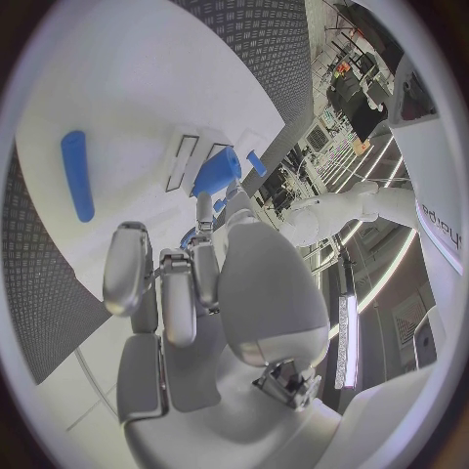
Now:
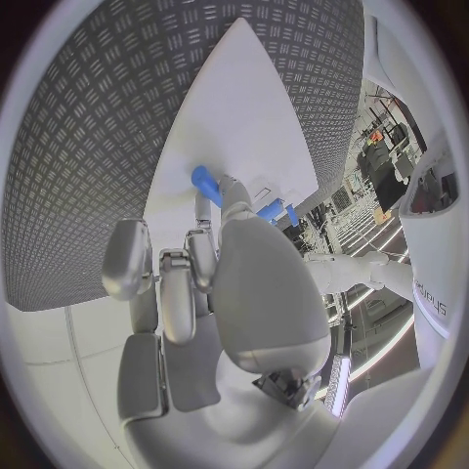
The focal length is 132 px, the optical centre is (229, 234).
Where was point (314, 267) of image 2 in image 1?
[298, 216]
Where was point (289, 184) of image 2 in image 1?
[236, 122]
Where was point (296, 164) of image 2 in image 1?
[232, 89]
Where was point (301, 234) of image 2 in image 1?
[283, 184]
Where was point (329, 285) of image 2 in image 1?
[319, 231]
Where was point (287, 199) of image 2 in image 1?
[245, 146]
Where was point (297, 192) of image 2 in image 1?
[256, 134]
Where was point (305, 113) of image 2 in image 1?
[204, 4]
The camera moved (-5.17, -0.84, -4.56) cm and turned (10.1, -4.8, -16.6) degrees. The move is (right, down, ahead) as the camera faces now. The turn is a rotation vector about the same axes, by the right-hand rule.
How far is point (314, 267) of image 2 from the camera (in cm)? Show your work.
In image 1: (298, 216)
Lens distortion: too large to triangulate
Depth ≈ 36.1 cm
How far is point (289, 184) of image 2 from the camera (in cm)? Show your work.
In image 1: (236, 122)
Lens distortion: too large to triangulate
Depth ≈ 19.9 cm
